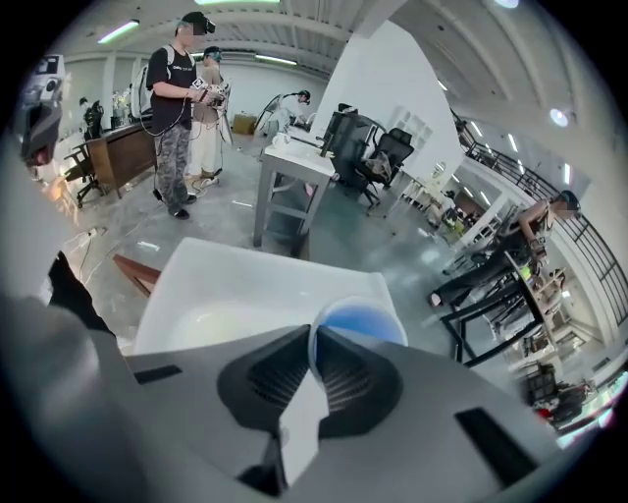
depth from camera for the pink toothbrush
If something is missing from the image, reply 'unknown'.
unknown

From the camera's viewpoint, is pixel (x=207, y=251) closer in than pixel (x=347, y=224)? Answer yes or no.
yes

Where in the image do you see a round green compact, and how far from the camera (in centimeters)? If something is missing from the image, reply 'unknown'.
unknown

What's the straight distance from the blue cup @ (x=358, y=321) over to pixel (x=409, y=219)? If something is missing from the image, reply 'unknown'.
roughly 297.7 cm

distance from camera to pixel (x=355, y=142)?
roughly 181.8 cm

